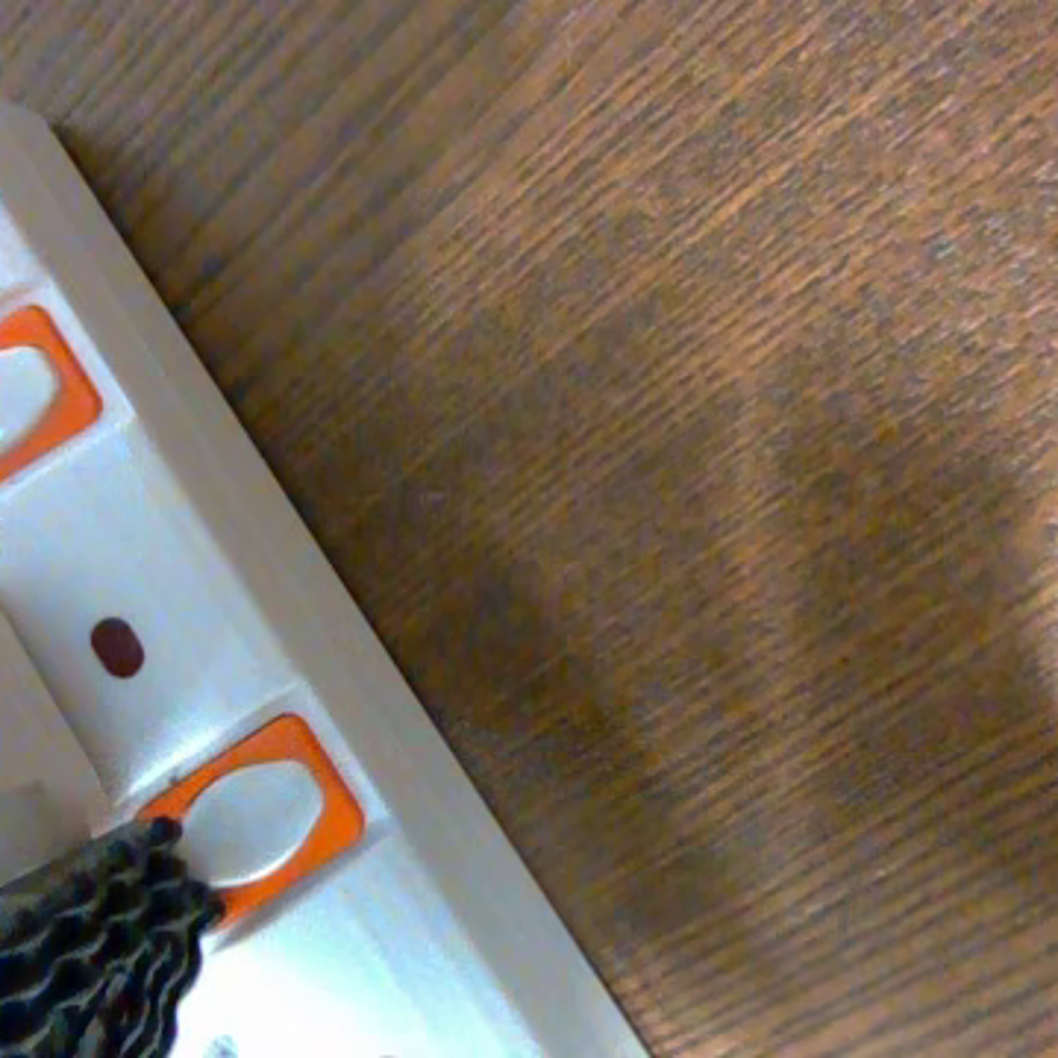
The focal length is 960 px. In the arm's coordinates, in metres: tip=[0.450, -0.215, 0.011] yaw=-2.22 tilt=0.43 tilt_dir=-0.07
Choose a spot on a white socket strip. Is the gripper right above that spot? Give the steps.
White socket strip: at (409, 956)
Where the gripper would land: (689, 810)
Offset right in the picture ~ -0.024 m
Offset up in the picture ~ -0.010 m
Picture right, in the arm's axes = (cos(yaw), sin(yaw)) = (cos(-2.22), sin(-2.22)) = (-0.605, -0.797)
Picture up, in the arm's axes = (-sin(yaw), cos(yaw)) = (0.797, -0.605)
Move = offset right * picture right + offset up * picture up = -0.024 * (-0.605, -0.797) + (-0.010) * (0.797, -0.605) = (0.007, 0.025) m
Goal = tip + move = (0.450, -0.215) + (0.007, 0.025) = (0.457, -0.190) m
Distance to move = sqrt(0.007**2 + 0.025**2) = 0.026 m
Lined up (within 0.02 m)? 0.026 >= 0.02, so no
